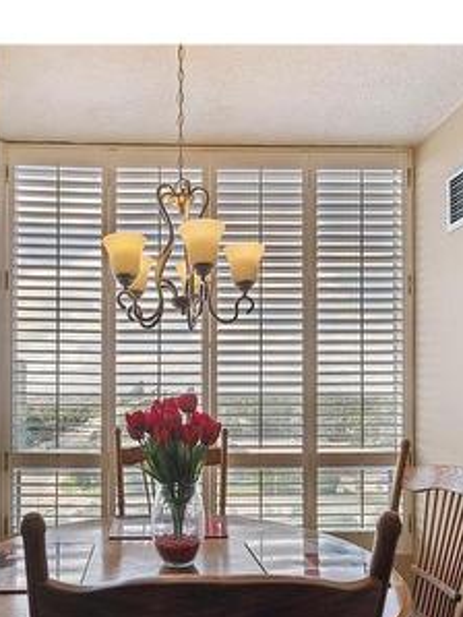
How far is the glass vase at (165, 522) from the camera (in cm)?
172.2
